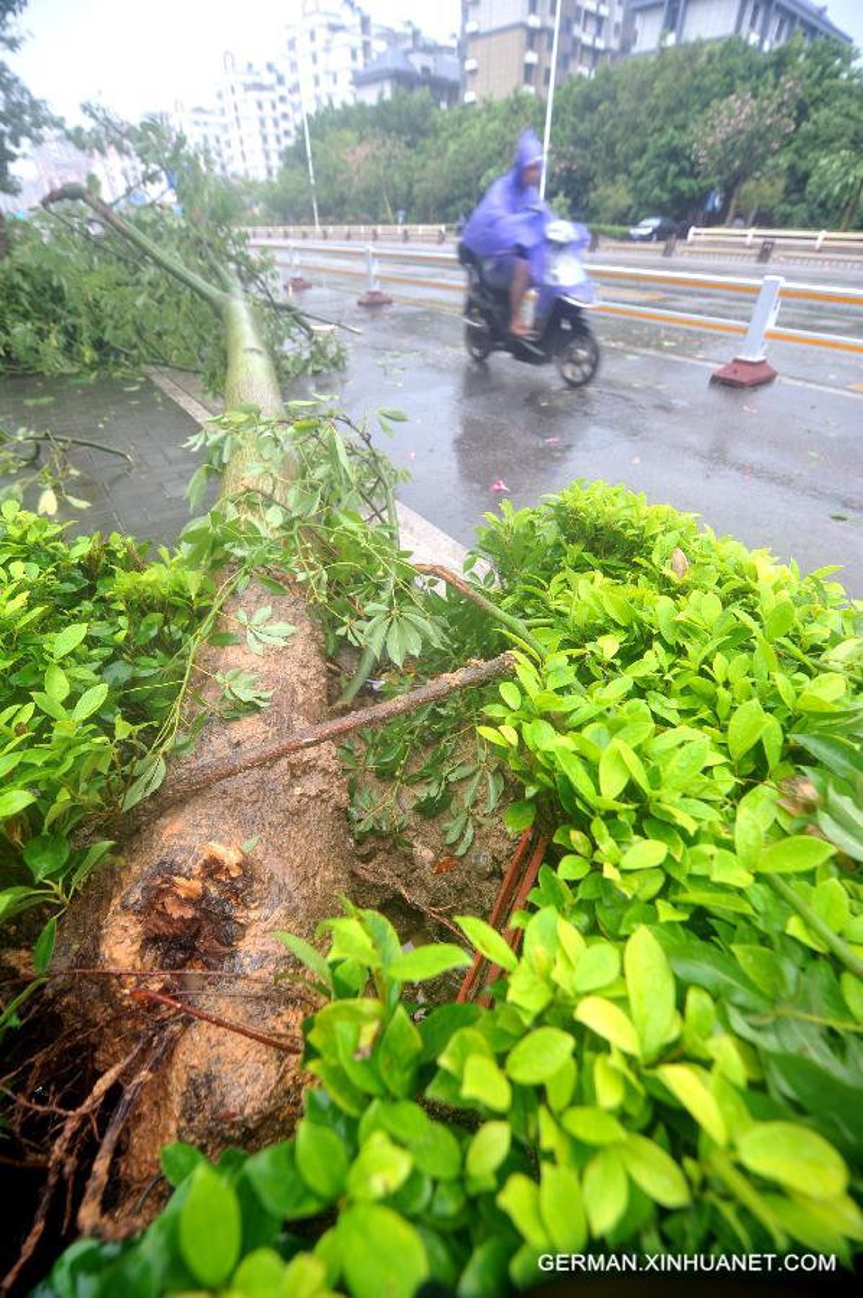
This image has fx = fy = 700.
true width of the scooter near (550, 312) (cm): 79.8
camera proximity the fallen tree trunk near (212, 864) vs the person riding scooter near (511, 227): fallen tree trunk
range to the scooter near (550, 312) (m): 4.390
